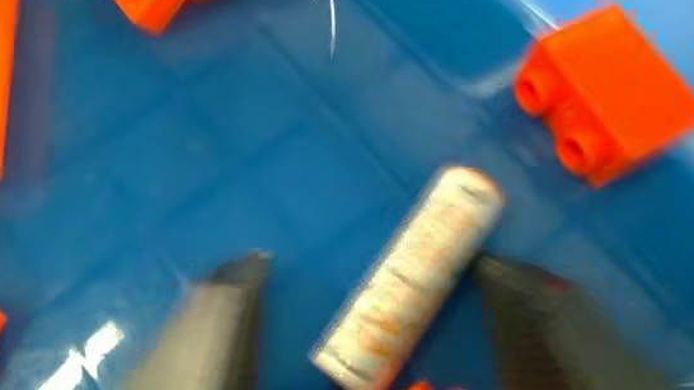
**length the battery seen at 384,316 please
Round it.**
5 centimetres

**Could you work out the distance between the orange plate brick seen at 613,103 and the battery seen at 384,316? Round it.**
6 centimetres

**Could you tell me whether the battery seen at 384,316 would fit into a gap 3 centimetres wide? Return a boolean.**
true

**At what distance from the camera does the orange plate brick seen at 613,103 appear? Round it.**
10 centimetres

